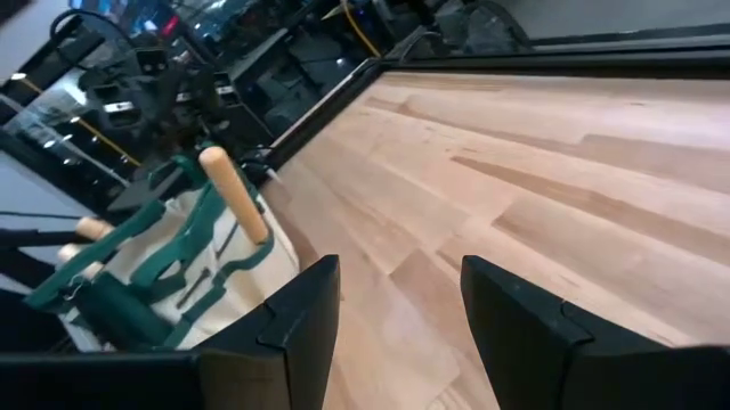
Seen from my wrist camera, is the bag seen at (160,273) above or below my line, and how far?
The bag seen at (160,273) is 8.5cm down.

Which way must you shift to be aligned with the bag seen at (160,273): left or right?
Going by the photo, left.

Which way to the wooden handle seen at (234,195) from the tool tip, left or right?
I'd say left.

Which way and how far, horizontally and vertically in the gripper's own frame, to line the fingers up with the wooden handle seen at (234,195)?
Shift 11.3cm left and 3.4cm down.

